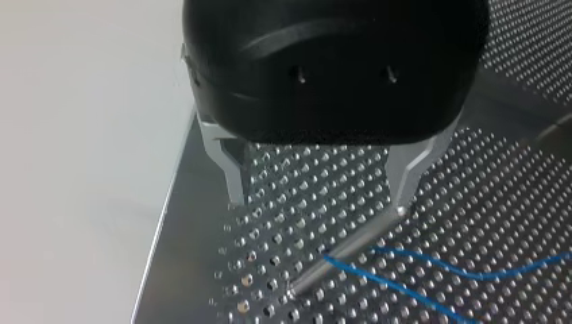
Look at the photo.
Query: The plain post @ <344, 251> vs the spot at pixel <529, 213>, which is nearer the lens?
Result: the plain post @ <344, 251>
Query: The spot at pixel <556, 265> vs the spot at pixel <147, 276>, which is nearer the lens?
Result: the spot at pixel <147, 276>
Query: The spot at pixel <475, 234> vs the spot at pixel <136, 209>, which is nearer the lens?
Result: the spot at pixel <136, 209>
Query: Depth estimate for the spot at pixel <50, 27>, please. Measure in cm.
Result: ~39.6 centimeters
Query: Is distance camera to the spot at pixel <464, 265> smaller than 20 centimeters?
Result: nope
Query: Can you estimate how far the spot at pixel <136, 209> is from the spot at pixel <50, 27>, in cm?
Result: ~21.7 centimeters
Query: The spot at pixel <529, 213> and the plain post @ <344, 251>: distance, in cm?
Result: ~33.2 centimeters
